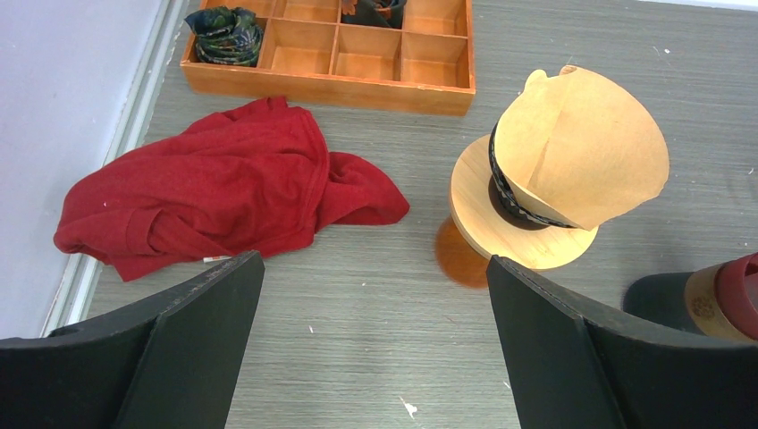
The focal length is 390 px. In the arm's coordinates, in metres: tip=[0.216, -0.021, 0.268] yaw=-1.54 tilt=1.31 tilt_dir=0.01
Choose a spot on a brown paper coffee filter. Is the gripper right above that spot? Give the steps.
Brown paper coffee filter: at (580, 143)
Where the gripper would land: (356, 343)
Gap right in the picture ~ 0.151 m
Gap up in the picture ~ 0.114 m
Picture right, in the arm's axes = (cos(yaw), sin(yaw)) = (cos(-1.54), sin(-1.54)) = (0.031, -1.000)
Picture up, in the arm's axes = (-sin(yaw), cos(yaw)) = (1.000, 0.031)
Move = gap right * picture right + gap up * picture up = 0.151 * (0.031, -1.000) + 0.114 * (1.000, 0.031) = (0.119, -0.147) m
Target = tip + move = (0.216, -0.021) + (0.119, -0.147) = (0.335, -0.168) m
Distance to move = sqrt(0.119**2 + (-0.147)**2) = 0.189 m
Lined up (within 0.02 m)? 0.189 >= 0.02, so no
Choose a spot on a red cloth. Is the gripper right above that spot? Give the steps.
Red cloth: at (235, 188)
Where the gripper would land: (356, 343)
Gap right in the picture ~ -0.125 m
Gap up in the picture ~ 0.141 m
Picture right, in the arm's axes = (cos(yaw), sin(yaw)) = (cos(-1.54), sin(-1.54)) = (0.031, -1.000)
Picture up, in the arm's axes = (-sin(yaw), cos(yaw)) = (1.000, 0.031)
Move = gap right * picture right + gap up * picture up = -0.125 * (0.031, -1.000) + 0.141 * (1.000, 0.031) = (0.137, 0.129) m
Target = tip + move = (0.216, -0.021) + (0.137, 0.129) = (0.353, 0.108) m
Distance to move = sqrt(0.137**2 + 0.129**2) = 0.188 m
Lined up (within 0.02 m)? 0.188 >= 0.02, so no
